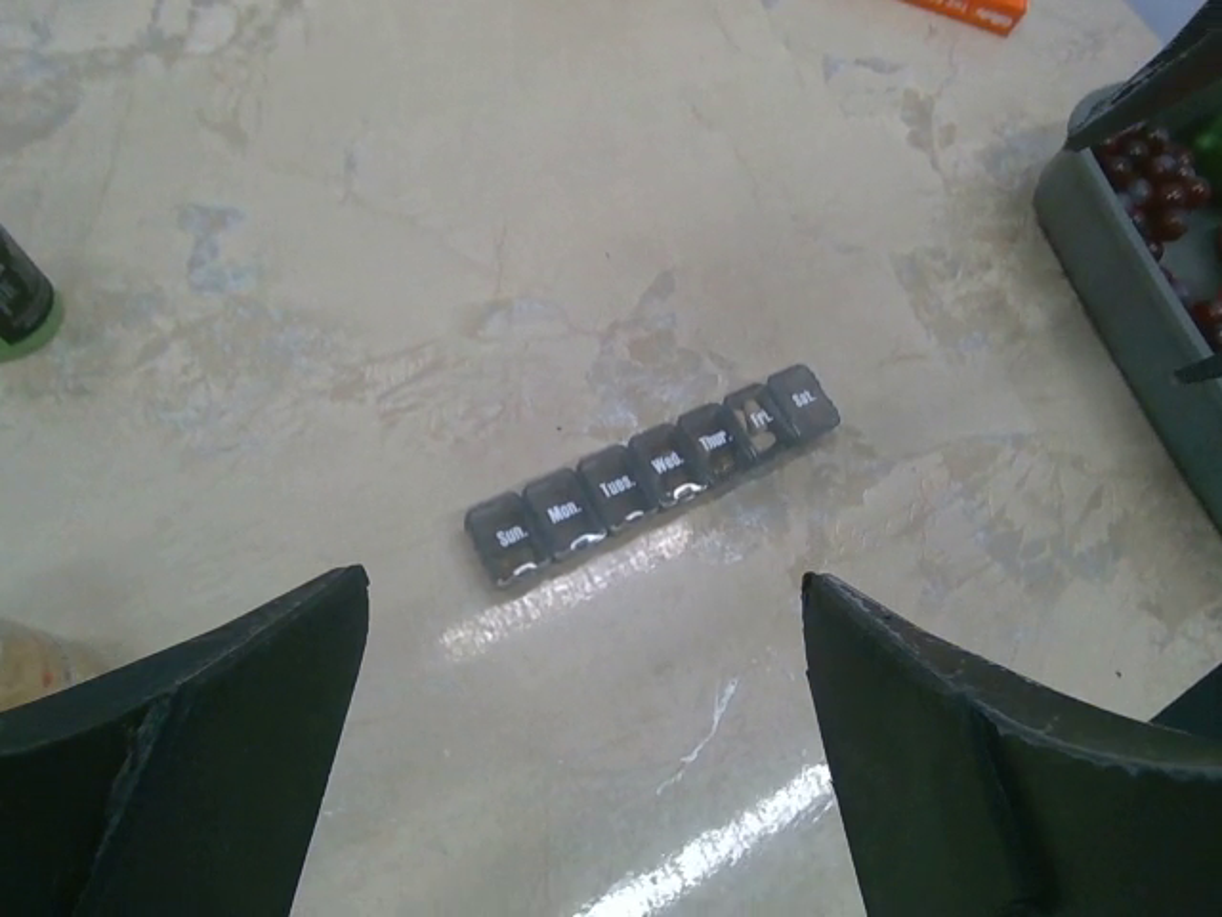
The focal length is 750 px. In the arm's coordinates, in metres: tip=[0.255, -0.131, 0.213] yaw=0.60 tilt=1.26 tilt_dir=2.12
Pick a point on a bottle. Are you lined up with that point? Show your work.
Bottle: pixel (31, 314)
Spot straight below the gripper: (524, 700)
Gap right in the image ≈ -0.229 m
Gap up in the image ≈ 0.158 m
Image right, in the arm's axes = (cos(yaw), sin(yaw)) = (cos(0.60), sin(0.60)) = (0.825, 0.565)
Image up, in the arm's axes = (-sin(yaw), cos(yaw)) = (-0.565, 0.825)
Move = gap right · image right + gap up · image up = -0.229 · (0.825, 0.565) + 0.158 · (-0.565, 0.825) = (-0.278, 0.001) m
New position = tip + move = (0.255, -0.131) + (-0.278, 0.001) = (-0.023, -0.130) m
Length of the move = √((-0.278)² + 0.001²) = 0.278 m
Lined up (within 0.02 m)? 0.278 ≥ 0.02, so no
